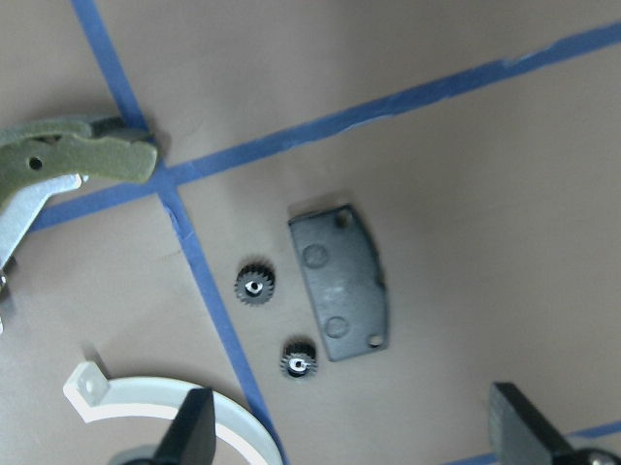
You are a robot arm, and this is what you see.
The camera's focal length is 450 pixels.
The surface at column 37, row 346 is at a depth of 26.6 cm.
The surface at column 580, row 56 is at a depth of 21.2 cm.
The surface at column 411, row 362 is at a depth of 27.2 cm.
The surface at column 385, row 334 is at a depth of 25.6 cm.
The surface at column 147, row 77 is at a depth of 21.4 cm.
